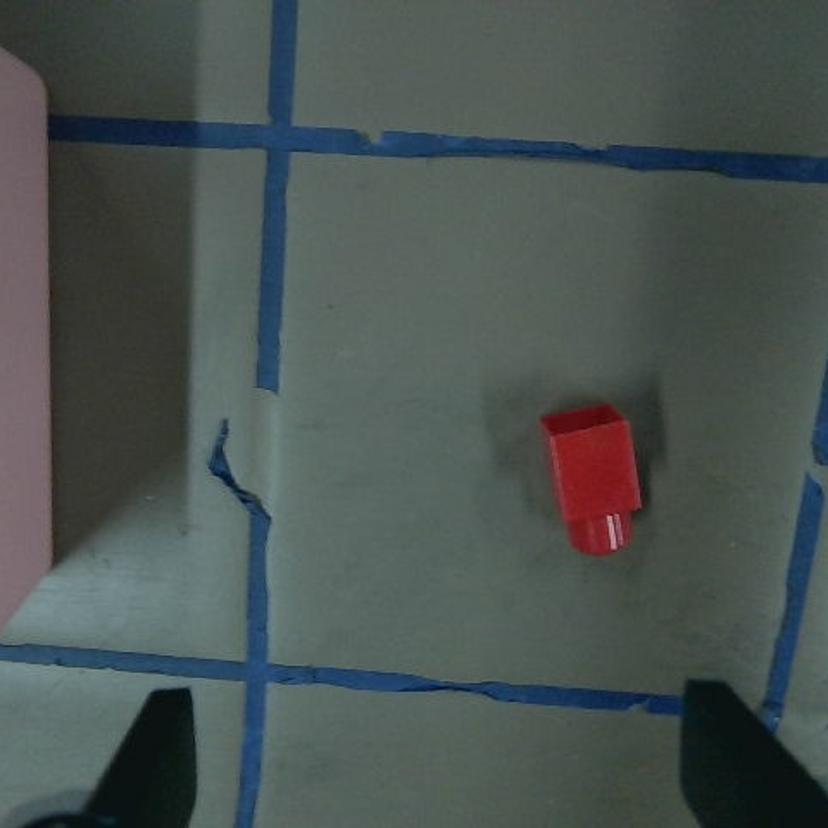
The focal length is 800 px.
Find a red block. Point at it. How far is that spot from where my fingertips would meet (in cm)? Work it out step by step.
Where the fingertips would meet: pixel (435, 708), depth: about 16.0 cm
Red block: pixel (595, 478), depth: about 31.3 cm
Ahead = object depth - fingertip depth = 31.3 - 16.0 = 15.3 cm
Right of the fingertips: about 7.4 cm
Down from the fingertips: about -3.2 cm
Total distance = sqrt(ahead^2 + right^2 + down^2) = sqrt(15.3^2 + 7.4^2 + (-3.2)^2) = 17.3 cm
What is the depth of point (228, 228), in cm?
32.9
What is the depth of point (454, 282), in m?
0.330
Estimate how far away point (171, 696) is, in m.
0.141
